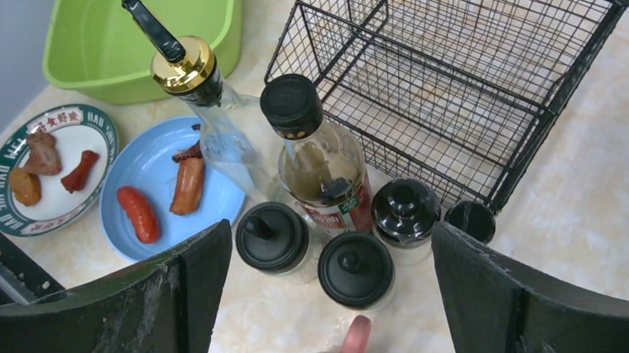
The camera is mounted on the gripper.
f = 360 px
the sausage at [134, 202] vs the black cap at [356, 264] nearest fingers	The black cap.
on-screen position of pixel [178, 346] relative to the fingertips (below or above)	Below.
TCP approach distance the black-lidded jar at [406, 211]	3.2 inches.
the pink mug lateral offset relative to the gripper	Right 0.6 inches.
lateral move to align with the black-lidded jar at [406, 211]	Right 2.2 inches.
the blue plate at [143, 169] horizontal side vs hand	Left.
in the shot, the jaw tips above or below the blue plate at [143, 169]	Below.
